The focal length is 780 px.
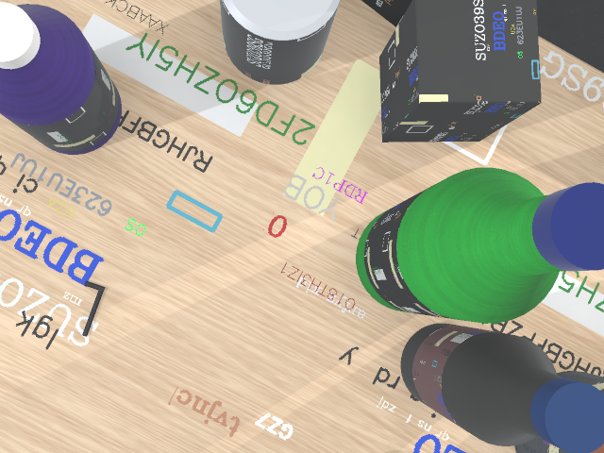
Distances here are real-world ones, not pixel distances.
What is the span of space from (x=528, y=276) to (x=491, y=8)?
0.644ft

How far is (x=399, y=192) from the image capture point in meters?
0.566

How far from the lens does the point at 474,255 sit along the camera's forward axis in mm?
335

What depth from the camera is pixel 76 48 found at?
17.04 inches

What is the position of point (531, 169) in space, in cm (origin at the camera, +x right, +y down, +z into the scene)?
(17.0, -4.2, 57.5)

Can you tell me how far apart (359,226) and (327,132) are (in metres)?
0.071

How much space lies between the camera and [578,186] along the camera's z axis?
264 millimetres

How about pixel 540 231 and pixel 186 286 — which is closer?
pixel 540 231

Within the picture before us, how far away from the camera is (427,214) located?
0.368m

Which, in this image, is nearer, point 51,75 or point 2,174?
point 51,75

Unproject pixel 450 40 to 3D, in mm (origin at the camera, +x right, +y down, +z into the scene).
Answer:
(86, -108, 451)

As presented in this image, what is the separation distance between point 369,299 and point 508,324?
0.339 ft

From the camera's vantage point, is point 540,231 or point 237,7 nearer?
point 540,231

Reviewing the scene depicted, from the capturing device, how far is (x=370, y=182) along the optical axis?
1.853 feet

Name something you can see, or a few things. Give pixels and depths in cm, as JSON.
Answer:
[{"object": "bottle", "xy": [43, 76], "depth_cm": 41.7}, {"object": "hex key", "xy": [94, 306], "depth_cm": 54.1}, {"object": "box", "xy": [459, 70], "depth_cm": 45.0}]

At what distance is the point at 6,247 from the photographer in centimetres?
54.2

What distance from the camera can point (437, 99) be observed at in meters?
0.448

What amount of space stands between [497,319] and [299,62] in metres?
0.231
